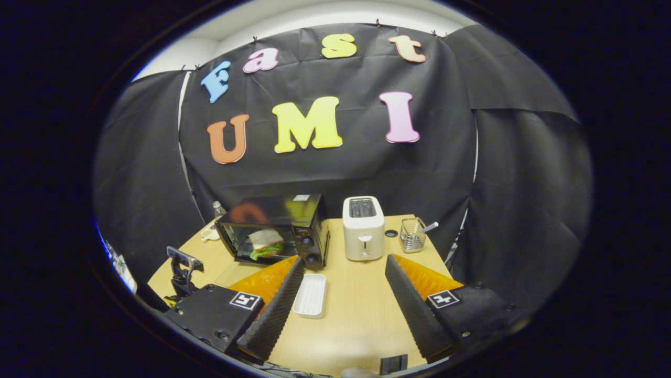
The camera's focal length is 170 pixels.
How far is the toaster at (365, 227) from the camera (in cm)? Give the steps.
Real span ~ 10.9 cm
Opposite edges: (344, 229), (384, 227)
Apparent span = sqrt((384 - 344)**2 + (229 - 227)**2) = 40 px
Distance from the camera = focal length * real span / apparent span = 170 * 10.9 / 40 = 46.3 cm
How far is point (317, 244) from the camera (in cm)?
42.0
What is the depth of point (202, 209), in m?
0.896
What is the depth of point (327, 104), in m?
0.698
